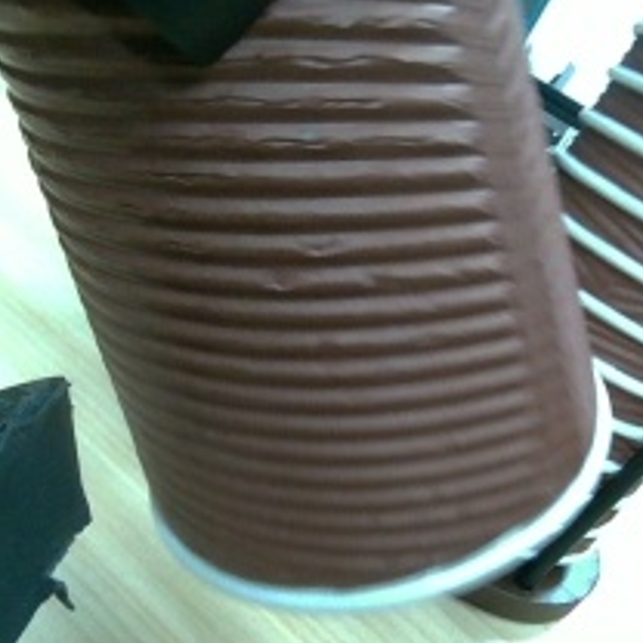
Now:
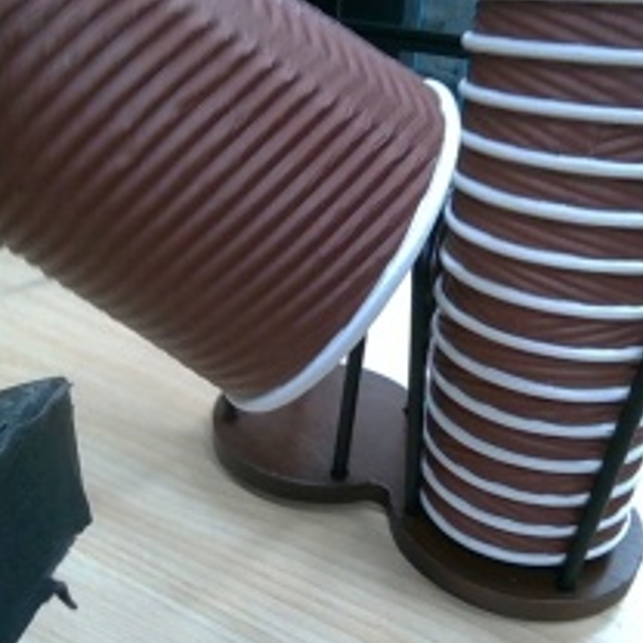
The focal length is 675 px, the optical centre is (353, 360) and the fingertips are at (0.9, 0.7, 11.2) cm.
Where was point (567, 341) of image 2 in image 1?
out of view
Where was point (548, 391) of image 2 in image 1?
[607, 370]
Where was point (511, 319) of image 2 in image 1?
[601, 281]
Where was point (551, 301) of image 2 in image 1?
out of view
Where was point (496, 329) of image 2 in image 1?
[578, 285]
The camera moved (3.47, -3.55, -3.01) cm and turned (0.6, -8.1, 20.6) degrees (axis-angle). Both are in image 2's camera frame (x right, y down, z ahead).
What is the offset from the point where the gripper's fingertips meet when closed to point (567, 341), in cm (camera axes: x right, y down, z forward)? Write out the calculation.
Same point in image 1: out of view, so can't triangulate
Depth ~ 20.5 cm
Right of the camera = (x - centre x) * depth / focal length = (567 - 353) * 20.5 / 675 = 6.5 cm
Down from the camera = (y - centre y) * depth / focal length = (341 - 360) * 20.5 / 675 = -0.6 cm
From the fingertips = (right, down, depth) - fingertips = (6.5, -0.6, 20.5) - (0.9, 0.7, 11.2) = (5.6, -1.3, 9.3) cm
Between the fingers? no
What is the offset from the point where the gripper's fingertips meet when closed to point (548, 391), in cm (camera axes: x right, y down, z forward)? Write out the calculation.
Same point in image 1: (607, 370)
Lens distortion: small
With the camera's turn undone = (607, 370) rotated by (-0.6, 8.1, -20.6) degrees = (708, 264)
Parallax in x = 708 - 548 = 160 px
Pixels from centre = 708 - 353 = 355 px
Depth = (focal length * move right - pixels from centre * move ahead) / parallax = (675 * 3.47 - 355 * (-3.01)) / 160 = (2342.25 - (-1068.55)) / 160 = 3410.8 / 160 = 21.3 cm
Right of the camera = (x - centre x) * depth / focal length = (548 - 353) * 21.3 / 675 = 6.2 cm
Down from the camera = (y - centre y) * depth / focal length = (391 - 360) * 21.3 / 675 = 1.0 cm
From the fingertips = (right, down, depth) - fingertips = (6.2, 1.0, 21.3) - (0.9, 0.7, 11.2) = (5.3, 0.3, 10.1) cm
Between the fingers? no
